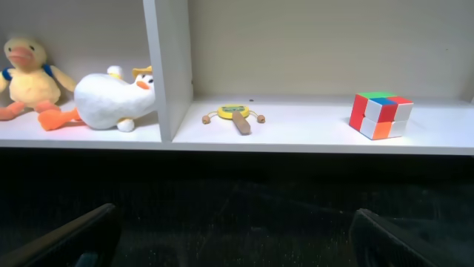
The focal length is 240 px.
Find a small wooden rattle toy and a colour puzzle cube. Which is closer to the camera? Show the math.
Small wooden rattle toy: at (234, 112), depth ≈ 37.8 cm
Colour puzzle cube: at (381, 108), depth ≈ 29.6 cm
Depths: 29.6 < 37.8
Closer: colour puzzle cube
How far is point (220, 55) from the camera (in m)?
0.433
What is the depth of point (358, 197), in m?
0.351
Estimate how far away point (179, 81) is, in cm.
35.1
